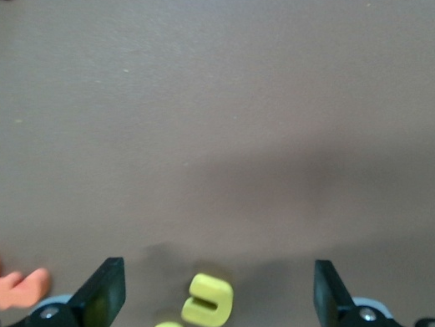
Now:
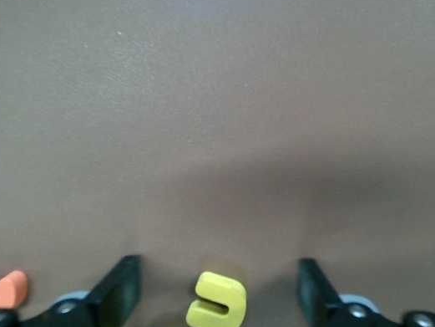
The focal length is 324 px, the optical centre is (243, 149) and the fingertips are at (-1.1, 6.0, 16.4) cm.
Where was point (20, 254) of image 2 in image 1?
[44, 252]
